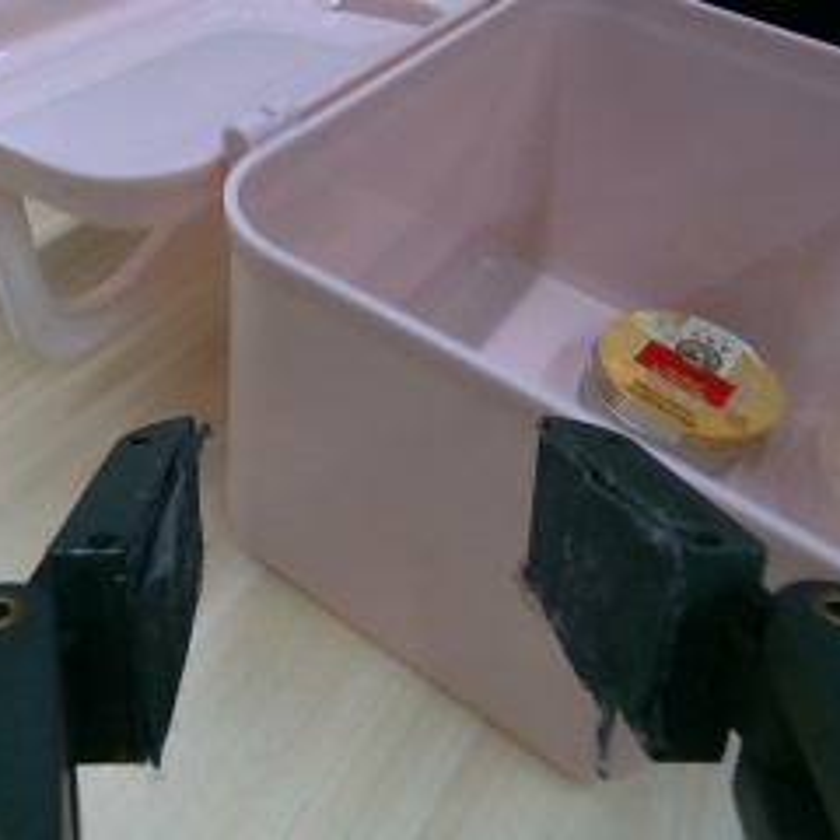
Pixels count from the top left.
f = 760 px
Input: The round tin near (687, 383) width (mm)?
Output: 70 mm.
Input: From the camera, how far is the round tin near (687, 383) (mm)?
Output: 288 mm.
